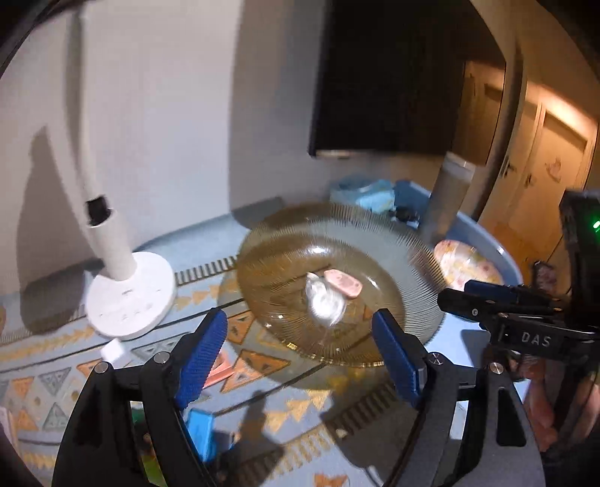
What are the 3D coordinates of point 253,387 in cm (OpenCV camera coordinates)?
(-4.6, 14.4, 21.0)

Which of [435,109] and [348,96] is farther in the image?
[435,109]

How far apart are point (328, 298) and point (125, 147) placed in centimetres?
35.0

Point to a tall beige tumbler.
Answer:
(446, 199)

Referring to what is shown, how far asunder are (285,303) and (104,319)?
0.254 meters

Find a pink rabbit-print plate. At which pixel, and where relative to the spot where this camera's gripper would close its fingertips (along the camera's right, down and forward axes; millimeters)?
[469, 262], offset (369, -9, 263)

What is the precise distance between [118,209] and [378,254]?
437 millimetres

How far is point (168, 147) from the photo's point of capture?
27.3 cm

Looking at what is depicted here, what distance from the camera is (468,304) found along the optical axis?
132 mm

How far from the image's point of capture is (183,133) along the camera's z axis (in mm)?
273

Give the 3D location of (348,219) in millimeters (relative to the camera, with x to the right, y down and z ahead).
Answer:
(87, -52, 381)

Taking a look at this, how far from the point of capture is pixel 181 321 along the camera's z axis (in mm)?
258

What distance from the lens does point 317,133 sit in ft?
0.920

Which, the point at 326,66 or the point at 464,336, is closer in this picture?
the point at 326,66

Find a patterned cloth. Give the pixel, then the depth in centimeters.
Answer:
(263, 382), 21.6 centimeters

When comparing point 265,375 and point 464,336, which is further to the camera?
point 464,336

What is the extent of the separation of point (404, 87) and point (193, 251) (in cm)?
45.8

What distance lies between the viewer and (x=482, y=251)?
1.237 ft

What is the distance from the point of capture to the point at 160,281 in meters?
0.279

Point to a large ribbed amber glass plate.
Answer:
(394, 240)

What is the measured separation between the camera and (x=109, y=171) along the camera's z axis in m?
0.236
